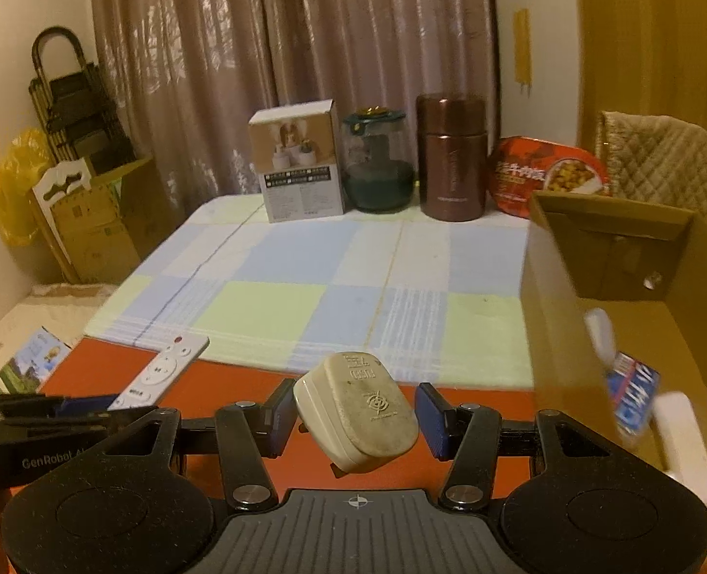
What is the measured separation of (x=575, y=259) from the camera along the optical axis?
34.2 centimetres

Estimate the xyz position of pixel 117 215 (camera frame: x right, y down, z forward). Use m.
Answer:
(-0.766, -0.240, 0.988)

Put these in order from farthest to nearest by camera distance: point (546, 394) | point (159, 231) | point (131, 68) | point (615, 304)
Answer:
point (131, 68)
point (159, 231)
point (615, 304)
point (546, 394)

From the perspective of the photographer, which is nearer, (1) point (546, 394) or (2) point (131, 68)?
(1) point (546, 394)

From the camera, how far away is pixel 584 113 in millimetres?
498

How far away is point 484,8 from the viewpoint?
3.207 ft

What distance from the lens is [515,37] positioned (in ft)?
2.475

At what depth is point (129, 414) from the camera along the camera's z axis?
0.559 feet

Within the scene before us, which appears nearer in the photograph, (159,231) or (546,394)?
(546,394)

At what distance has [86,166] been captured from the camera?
1218 millimetres

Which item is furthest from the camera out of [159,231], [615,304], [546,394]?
[159,231]

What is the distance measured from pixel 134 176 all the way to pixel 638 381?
132.8 centimetres

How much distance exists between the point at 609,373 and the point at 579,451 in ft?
0.776

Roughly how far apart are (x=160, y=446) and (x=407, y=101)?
146.1cm

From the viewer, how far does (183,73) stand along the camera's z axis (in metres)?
1.324

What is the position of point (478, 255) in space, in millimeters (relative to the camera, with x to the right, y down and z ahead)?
(167, -43, 468)

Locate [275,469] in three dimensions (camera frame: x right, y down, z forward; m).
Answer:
(-0.063, 0.145, 0.260)

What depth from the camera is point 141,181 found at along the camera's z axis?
1054mm

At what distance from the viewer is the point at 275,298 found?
444 mm

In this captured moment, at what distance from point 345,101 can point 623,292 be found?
1.307 meters

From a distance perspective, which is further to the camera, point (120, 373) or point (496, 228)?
point (496, 228)

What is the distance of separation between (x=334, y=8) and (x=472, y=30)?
0.539m

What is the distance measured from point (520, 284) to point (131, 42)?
6.478 feet
